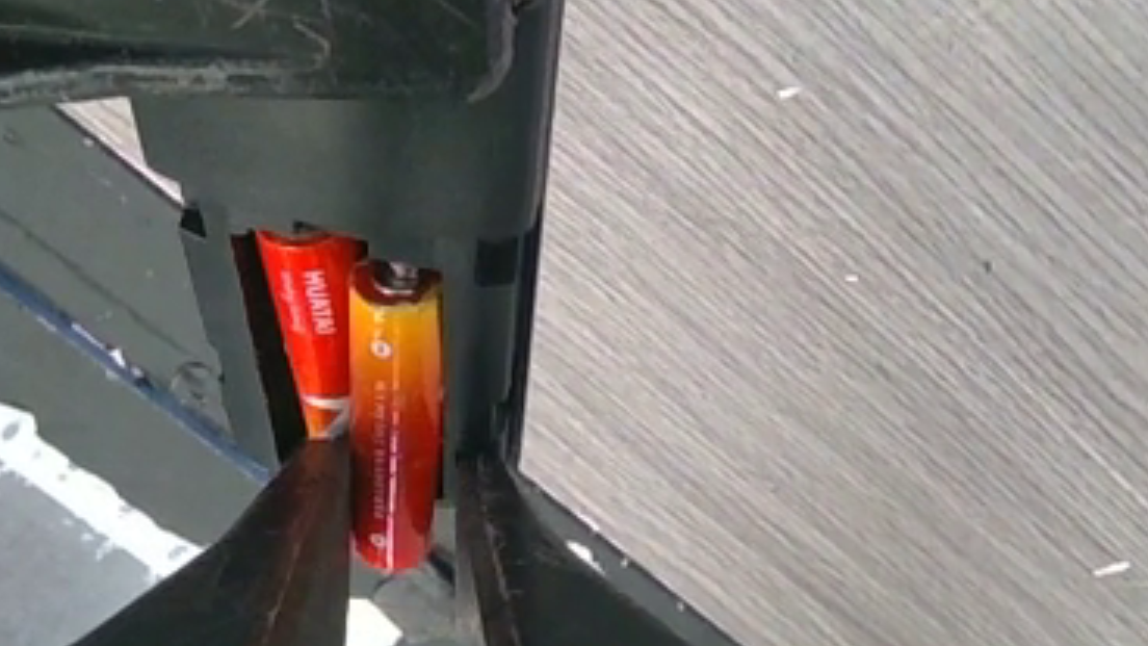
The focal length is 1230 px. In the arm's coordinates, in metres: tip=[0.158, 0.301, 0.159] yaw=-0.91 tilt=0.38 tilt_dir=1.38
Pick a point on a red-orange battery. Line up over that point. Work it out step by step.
Red-orange battery: at (394, 301)
Spot straight below the gripper: (399, 465)
Offset right in the image ≈ 0.003 m
Offset up in the image ≈ 0.033 m
Image right, in the arm's axes = (cos(yaw), sin(yaw)) = (cos(-0.91), sin(-0.91)) = (0.614, -0.790)
Image up, in the arm's axes = (-sin(yaw), cos(yaw)) = (0.790, 0.614)
Move = offset right × image right + offset up × image up = 0.003 × (0.614, -0.790) + 0.033 × (0.790, 0.614) = (0.028, 0.018) m
Target = tip + move = (0.158, 0.301) + (0.028, 0.018) = (0.186, 0.319) m
Length of the move = √(0.028² + 0.018²) = 0.033 m
Lined up to begin with (within 0.02 m)? 0.033 ≥ 0.02, so no
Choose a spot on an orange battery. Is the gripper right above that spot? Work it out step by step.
Orange battery: at (310, 263)
Spot straight below the gripper: (399, 465)
Offset right in the image ≈ -0.005 m
Offset up in the image ≈ 0.036 m
Image right, in the arm's axes = (cos(yaw), sin(yaw)) = (cos(-0.91), sin(-0.91)) = (0.614, -0.790)
Image up, in the arm's axes = (-sin(yaw), cos(yaw)) = (0.790, 0.614)
Move = offset right × image right + offset up × image up = -0.005 × (0.614, -0.790) + 0.036 × (0.790, 0.614) = (0.025, 0.026) m
Target = tip + move = (0.158, 0.301) + (0.025, 0.026) = (0.183, 0.327) m
Length of the move = √(0.025² + 0.026²) = 0.036 m
Lined up (within 0.02 m)? 0.036 ≥ 0.02, so no
